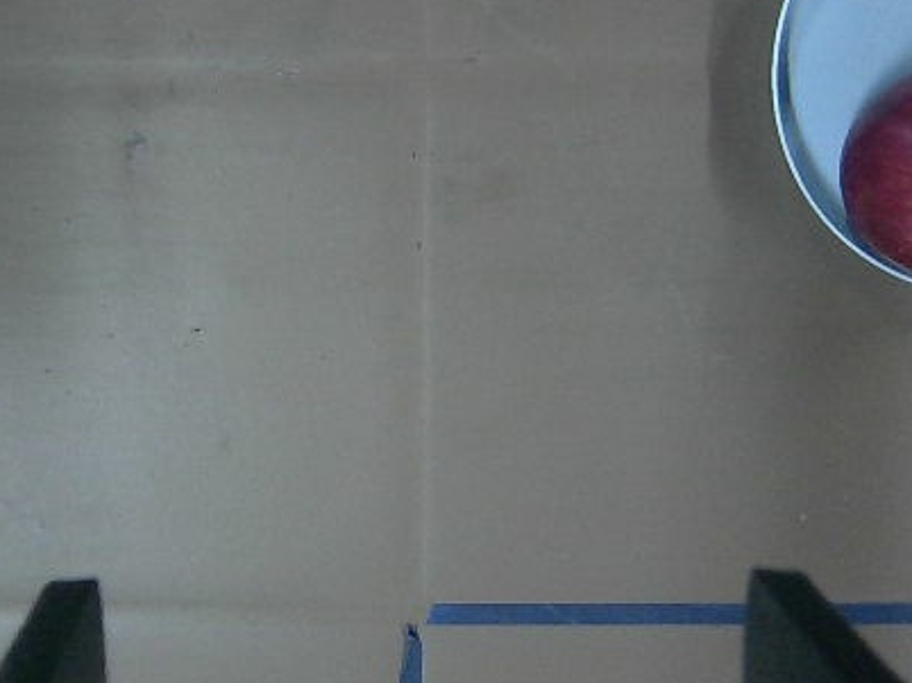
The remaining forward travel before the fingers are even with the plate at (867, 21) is 27.1 cm.
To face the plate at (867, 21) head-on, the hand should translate 19.4 cm to the right and 11.1 cm up.
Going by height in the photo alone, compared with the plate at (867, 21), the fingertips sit lower.
